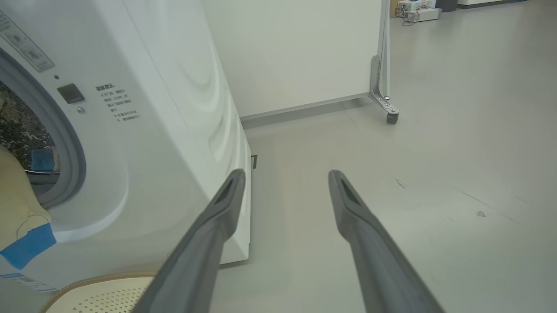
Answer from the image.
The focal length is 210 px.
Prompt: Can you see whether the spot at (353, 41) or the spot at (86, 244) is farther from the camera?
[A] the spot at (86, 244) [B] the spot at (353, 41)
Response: [B]

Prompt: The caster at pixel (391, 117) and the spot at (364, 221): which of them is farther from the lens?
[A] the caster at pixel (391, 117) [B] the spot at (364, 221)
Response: [A]

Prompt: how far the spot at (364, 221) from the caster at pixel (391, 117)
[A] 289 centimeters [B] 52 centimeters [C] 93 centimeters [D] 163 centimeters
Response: [C]

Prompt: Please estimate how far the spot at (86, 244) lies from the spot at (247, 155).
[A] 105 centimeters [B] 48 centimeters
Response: [B]

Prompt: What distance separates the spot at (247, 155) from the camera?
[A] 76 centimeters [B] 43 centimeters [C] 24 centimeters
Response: [A]

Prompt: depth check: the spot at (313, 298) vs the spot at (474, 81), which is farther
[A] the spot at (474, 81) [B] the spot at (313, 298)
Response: [A]

